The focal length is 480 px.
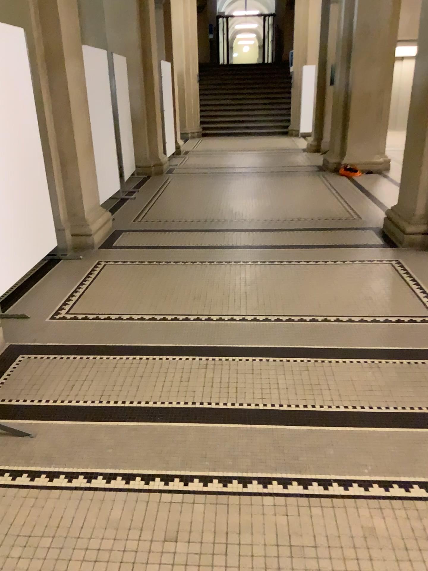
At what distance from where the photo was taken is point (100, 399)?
8.14ft

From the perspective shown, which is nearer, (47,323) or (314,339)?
(314,339)

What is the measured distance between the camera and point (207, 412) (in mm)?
2365

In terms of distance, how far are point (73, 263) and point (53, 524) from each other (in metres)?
3.04

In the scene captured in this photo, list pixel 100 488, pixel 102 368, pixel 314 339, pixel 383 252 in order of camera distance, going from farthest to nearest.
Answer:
pixel 383 252
pixel 314 339
pixel 102 368
pixel 100 488

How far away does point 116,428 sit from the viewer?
226 cm

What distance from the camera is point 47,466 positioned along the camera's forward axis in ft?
6.68

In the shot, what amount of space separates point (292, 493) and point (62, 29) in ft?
14.1

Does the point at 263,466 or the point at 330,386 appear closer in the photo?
the point at 263,466

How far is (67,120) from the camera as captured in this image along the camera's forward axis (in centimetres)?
448

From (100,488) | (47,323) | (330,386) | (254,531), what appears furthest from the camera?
(47,323)

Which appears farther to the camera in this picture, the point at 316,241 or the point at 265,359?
the point at 316,241

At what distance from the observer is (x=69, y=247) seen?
4.69 metres

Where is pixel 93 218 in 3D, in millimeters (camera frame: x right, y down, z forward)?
(-1234, -626, 4910)

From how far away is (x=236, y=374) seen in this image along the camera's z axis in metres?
2.68

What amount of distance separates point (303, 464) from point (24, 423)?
1.33m

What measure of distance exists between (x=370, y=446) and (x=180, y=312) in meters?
1.72

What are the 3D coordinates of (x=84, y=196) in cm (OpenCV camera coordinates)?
(-129, -83, 476)

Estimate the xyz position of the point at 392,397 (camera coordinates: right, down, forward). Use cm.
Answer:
(92, 60, 243)

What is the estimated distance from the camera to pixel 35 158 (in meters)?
3.85

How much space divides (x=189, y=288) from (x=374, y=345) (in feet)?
5.15

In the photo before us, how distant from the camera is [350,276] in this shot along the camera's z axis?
13.1 ft

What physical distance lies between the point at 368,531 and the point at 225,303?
2.06m
